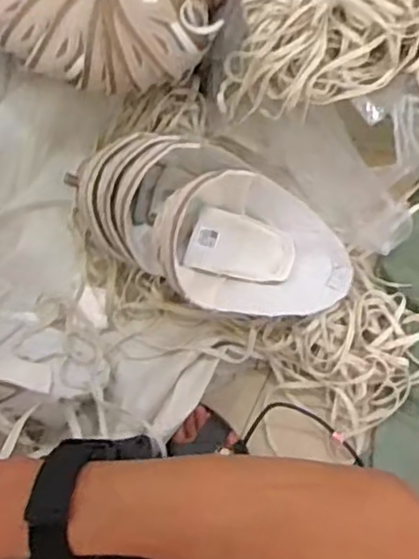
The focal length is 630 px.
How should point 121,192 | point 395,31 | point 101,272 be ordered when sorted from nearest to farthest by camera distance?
point 395,31 < point 121,192 < point 101,272

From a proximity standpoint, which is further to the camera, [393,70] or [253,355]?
[253,355]

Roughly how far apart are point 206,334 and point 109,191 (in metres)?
0.217

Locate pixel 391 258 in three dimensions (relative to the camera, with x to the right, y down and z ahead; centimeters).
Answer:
(24.7, -2.8, 83.3)

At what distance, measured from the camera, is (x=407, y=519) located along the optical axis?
26.8cm

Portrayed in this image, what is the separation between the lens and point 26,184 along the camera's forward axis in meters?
0.920

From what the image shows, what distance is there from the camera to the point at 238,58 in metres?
0.753

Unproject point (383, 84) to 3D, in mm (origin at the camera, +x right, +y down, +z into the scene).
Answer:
(208, -234, 719)

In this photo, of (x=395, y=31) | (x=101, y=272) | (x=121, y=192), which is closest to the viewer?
(x=395, y=31)

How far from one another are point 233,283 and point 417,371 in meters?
0.257

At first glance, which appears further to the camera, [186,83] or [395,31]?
[186,83]

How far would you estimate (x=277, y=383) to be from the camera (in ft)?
2.621

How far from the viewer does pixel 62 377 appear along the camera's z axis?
2.750 ft

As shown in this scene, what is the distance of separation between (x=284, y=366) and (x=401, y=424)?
6.25 inches

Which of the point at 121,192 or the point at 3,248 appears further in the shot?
the point at 3,248

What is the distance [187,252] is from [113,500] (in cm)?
46.5

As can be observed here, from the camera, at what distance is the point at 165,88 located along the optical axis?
0.890 m

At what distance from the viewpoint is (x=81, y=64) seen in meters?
0.786

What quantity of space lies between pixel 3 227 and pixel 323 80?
1.645ft

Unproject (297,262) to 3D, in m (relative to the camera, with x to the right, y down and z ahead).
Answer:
(0.110, -0.022, 0.777)

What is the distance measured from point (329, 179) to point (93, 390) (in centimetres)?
40.2

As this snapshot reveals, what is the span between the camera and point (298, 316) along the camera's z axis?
766 millimetres

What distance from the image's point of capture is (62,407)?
2.007 ft
